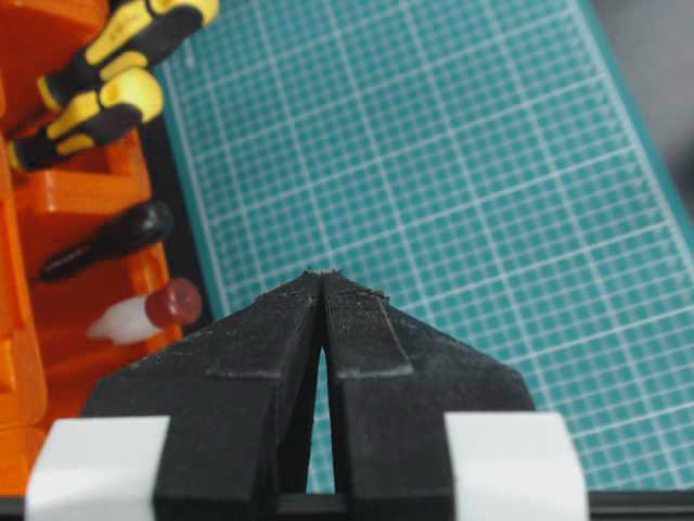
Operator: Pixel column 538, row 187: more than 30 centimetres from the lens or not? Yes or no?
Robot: yes
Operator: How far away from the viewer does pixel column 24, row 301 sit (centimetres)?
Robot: approx. 22.5 centimetres
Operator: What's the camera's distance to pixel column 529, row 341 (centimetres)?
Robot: approx. 41.0 centimetres
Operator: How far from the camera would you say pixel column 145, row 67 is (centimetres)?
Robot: approx. 31.2 centimetres
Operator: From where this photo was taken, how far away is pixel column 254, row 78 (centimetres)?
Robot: approx. 50.0 centimetres
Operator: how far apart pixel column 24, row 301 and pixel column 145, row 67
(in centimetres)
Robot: approx. 13.4 centimetres
